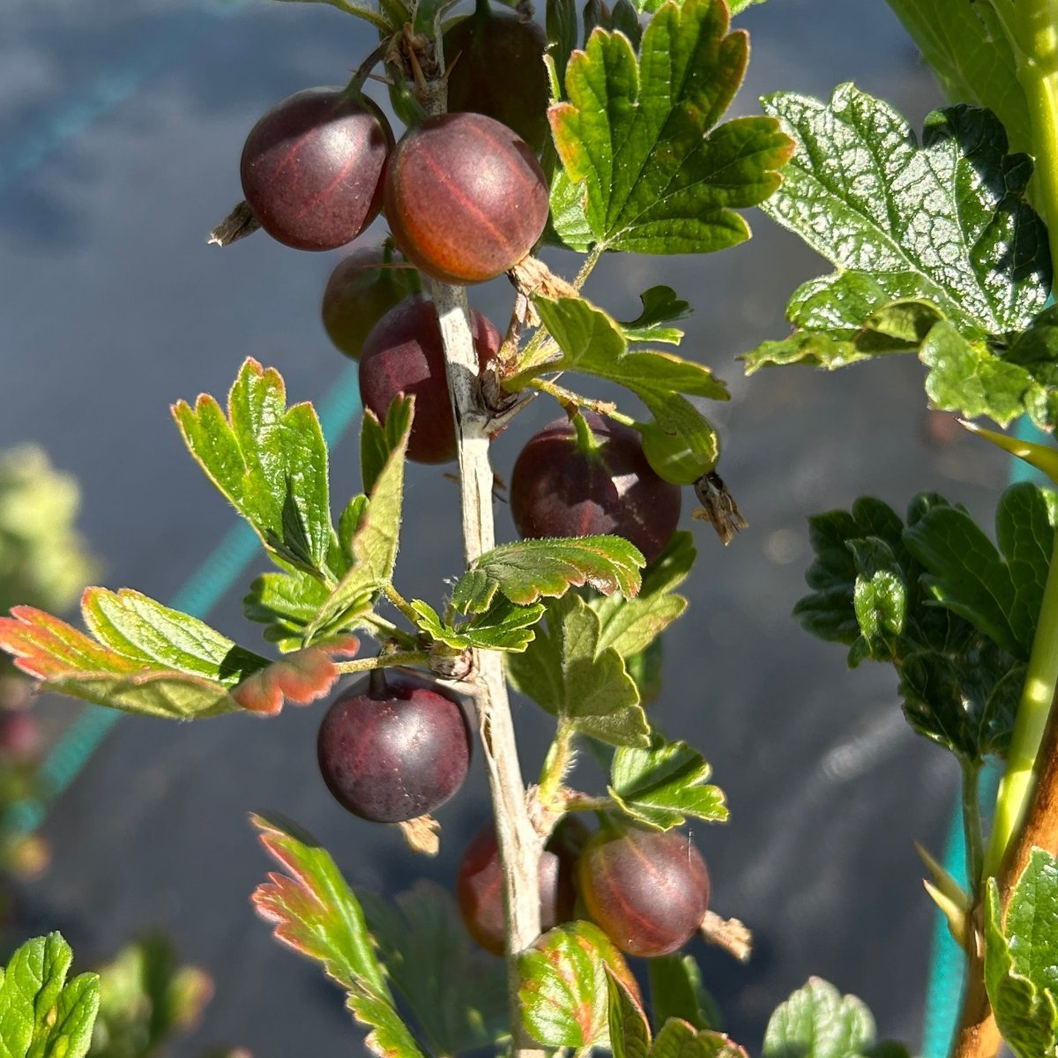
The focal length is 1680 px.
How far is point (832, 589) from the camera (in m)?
0.187
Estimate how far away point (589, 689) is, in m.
0.179
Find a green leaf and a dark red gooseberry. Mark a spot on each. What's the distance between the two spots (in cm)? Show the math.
Green leaf: pixel (911, 618), depth ≈ 17.8 cm
Dark red gooseberry: pixel (592, 488), depth ≈ 17.4 cm
Offset across the image ≈ 3.6 cm
Depth offset = 17.8 - 17.4 = 0.4 cm
Total distance = √(offset across the image² + depth offset²) = √(3.6² + 0.4²) = 3.6 cm
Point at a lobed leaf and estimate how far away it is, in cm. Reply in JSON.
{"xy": [265, 464], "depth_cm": 16.6}
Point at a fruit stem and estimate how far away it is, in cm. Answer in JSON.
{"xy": [384, 661], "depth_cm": 16.5}
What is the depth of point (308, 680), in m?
0.142
